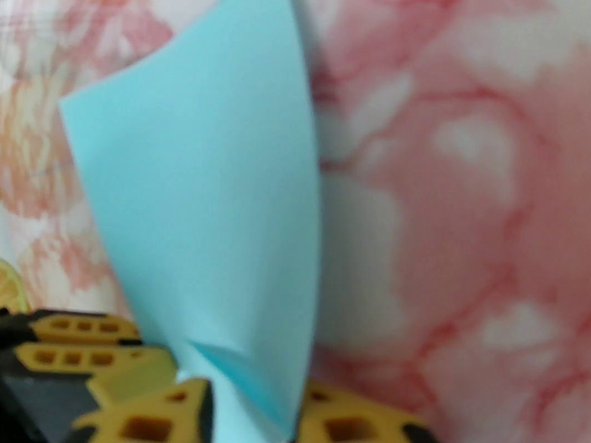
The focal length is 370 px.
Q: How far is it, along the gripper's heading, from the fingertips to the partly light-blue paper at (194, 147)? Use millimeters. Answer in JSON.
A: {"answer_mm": 43}
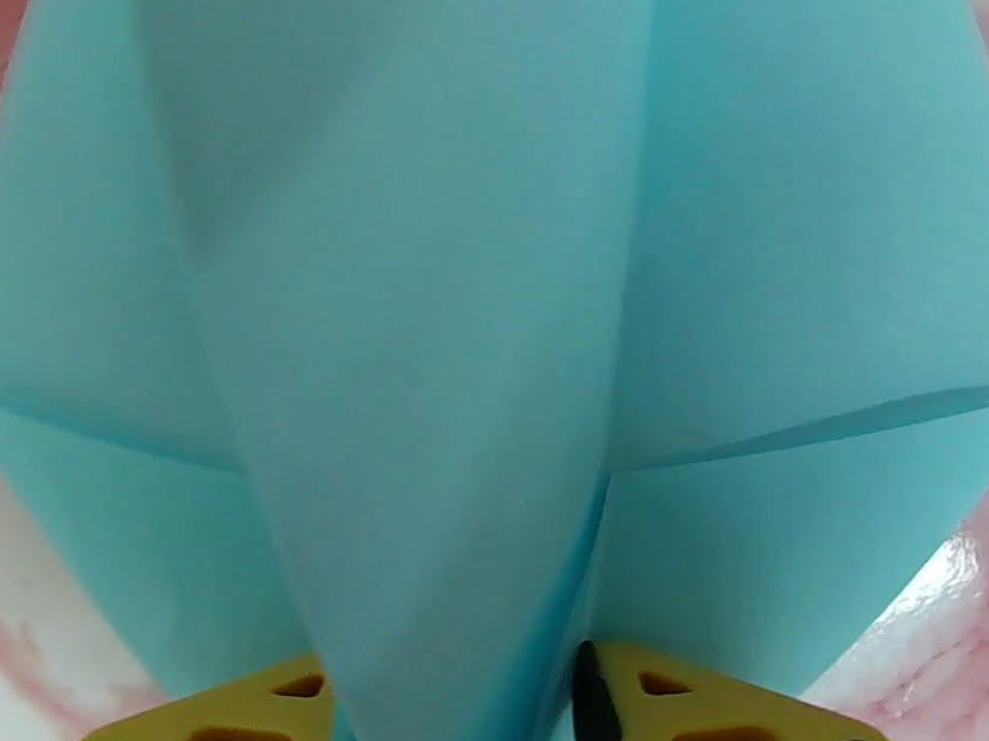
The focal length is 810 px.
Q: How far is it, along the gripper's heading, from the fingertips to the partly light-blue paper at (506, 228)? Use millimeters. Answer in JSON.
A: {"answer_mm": 10}
